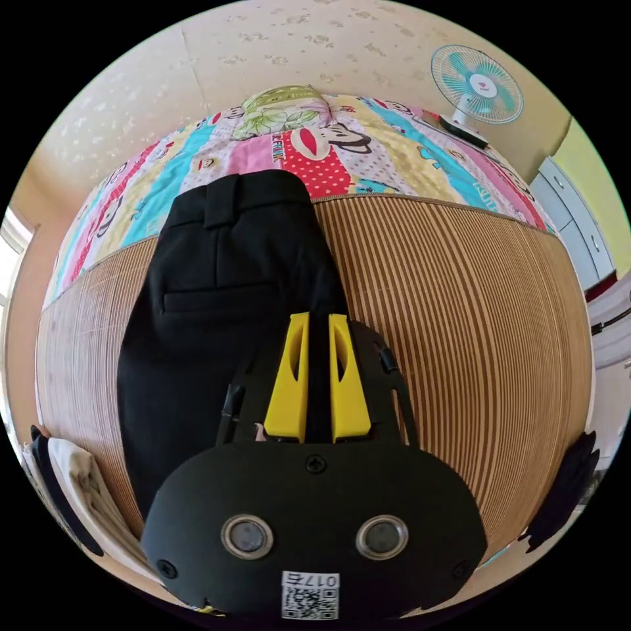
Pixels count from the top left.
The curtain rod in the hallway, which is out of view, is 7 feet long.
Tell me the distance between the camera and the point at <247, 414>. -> about 6.4 cm
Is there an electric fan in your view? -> Yes, there is a fan at the upper right.
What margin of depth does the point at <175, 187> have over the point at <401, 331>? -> about 7.7 cm
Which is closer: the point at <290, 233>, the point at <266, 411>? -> the point at <266, 411>
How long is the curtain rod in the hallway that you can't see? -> 7 feet
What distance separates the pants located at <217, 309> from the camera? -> about 13.6 cm
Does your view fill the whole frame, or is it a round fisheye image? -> Round fisheye image
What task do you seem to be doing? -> I seem to be handling or folding clothes on a bed.
